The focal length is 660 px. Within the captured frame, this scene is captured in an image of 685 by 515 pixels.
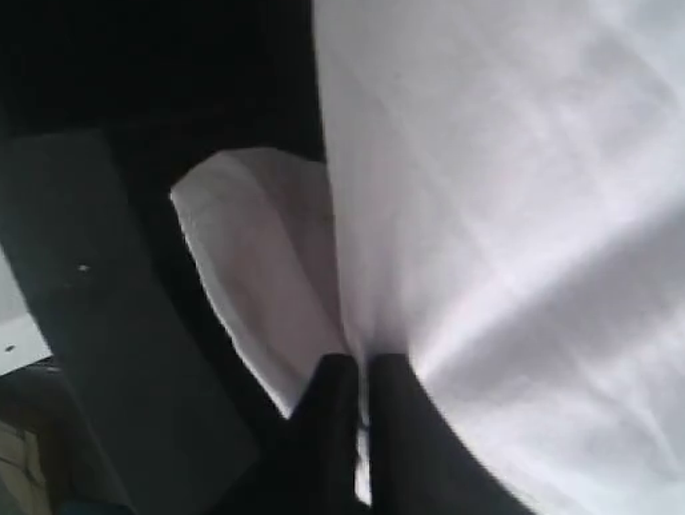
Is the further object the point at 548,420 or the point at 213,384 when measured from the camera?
the point at 213,384

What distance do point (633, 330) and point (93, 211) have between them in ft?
0.903

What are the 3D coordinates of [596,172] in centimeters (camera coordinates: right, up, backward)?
(5.5, 1.8, -14.0)

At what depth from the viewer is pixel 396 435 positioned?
0.293 ft

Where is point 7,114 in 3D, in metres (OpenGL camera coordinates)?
(-0.091, 0.039, -0.181)

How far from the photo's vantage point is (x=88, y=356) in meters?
0.364

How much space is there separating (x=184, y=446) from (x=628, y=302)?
0.219m

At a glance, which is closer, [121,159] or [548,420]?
[548,420]

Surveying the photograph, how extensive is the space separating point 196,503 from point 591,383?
0.198m

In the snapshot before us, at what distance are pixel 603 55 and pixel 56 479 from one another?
2273mm

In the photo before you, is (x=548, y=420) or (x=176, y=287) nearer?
(x=548, y=420)

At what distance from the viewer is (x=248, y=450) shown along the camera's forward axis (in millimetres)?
281

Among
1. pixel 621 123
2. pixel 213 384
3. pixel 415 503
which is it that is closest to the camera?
pixel 415 503

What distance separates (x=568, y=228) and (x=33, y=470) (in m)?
2.232

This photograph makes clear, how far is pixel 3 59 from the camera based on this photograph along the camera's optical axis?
175 mm

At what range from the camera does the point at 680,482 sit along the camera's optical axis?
0.163 metres

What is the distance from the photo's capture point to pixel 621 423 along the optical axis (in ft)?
0.533

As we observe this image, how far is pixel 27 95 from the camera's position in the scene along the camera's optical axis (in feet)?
0.595

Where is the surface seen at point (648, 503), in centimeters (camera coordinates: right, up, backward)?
(7.7, -6.2, -16.8)

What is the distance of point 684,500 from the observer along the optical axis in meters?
0.164

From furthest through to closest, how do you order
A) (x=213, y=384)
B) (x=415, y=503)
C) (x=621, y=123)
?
(x=213, y=384)
(x=621, y=123)
(x=415, y=503)

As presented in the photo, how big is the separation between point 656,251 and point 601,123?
0.031m

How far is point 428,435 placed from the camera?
8.9 cm
